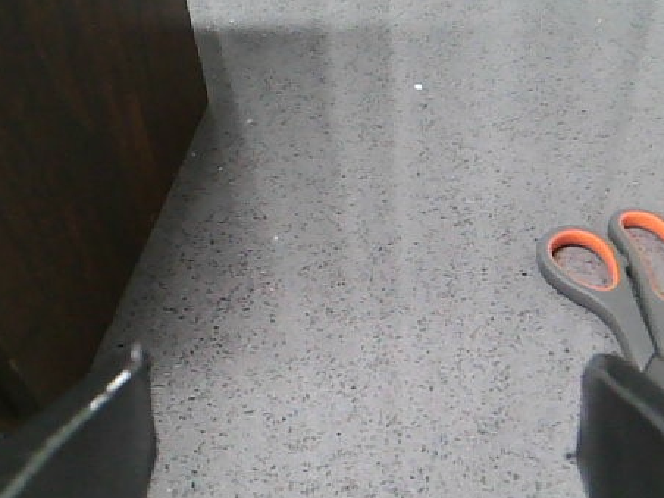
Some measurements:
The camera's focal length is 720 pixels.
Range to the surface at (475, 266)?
Around 14.7 inches
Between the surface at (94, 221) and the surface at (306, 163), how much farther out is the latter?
Around 4.1 inches
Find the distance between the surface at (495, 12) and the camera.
Around 21.9 inches
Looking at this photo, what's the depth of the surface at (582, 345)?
Around 13.2 inches
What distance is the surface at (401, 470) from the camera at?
Around 11.8 inches
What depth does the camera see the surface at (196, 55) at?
Around 18.3 inches
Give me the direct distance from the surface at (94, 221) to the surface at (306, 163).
Around 5.7 inches
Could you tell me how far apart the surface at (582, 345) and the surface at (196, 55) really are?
Around 11.7 inches
